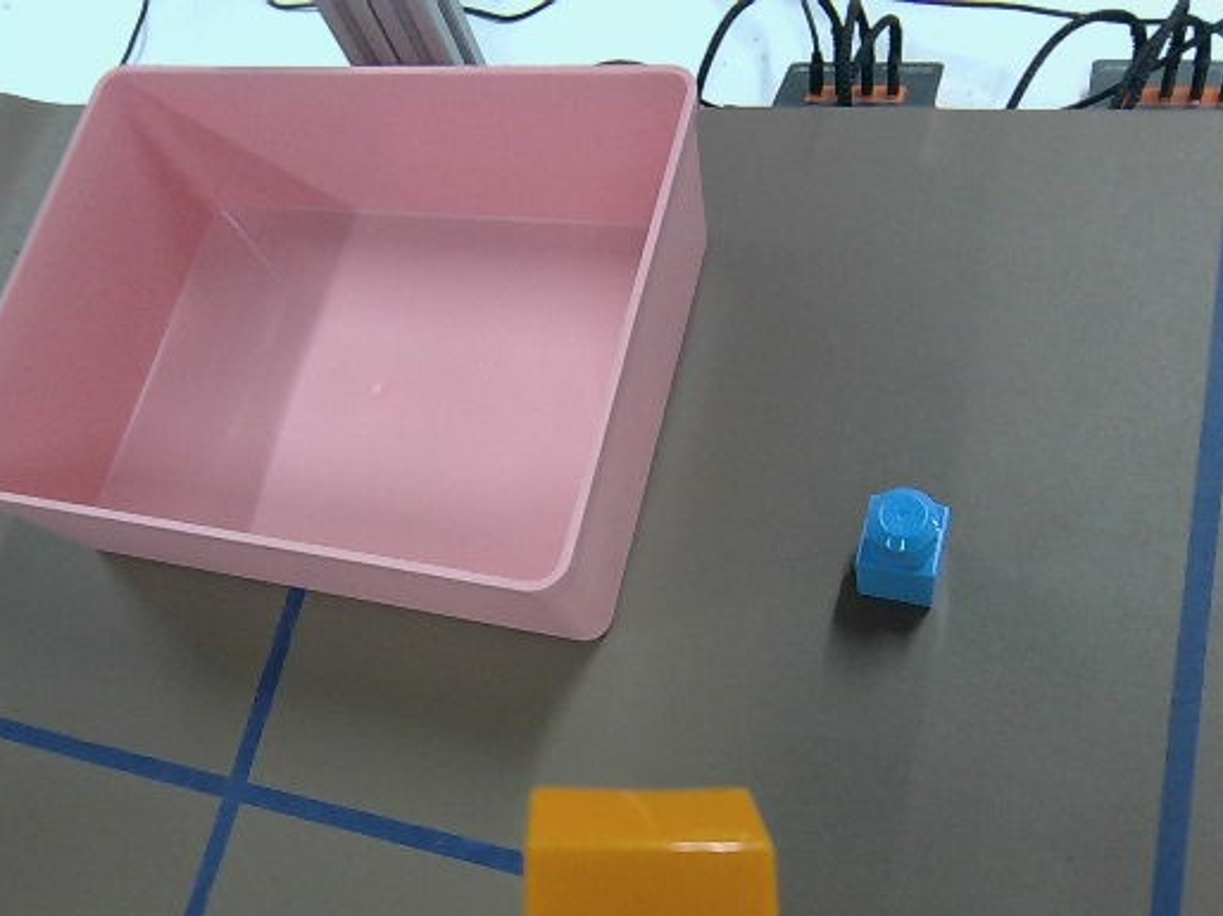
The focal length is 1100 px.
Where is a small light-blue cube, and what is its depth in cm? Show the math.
Position in the image: (898, 557)
Endpoints: (863, 536), (940, 552)
Apparent size = √((940 - 863)² + (552 - 536)²) = 79 px
Physical size ≈ 3.0 cm
Distance = focal length · physical size / apparent size = 1100 · 3.0 / 79 = 41.8 cm
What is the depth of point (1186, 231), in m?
0.490
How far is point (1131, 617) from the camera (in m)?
0.440
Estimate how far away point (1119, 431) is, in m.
0.467
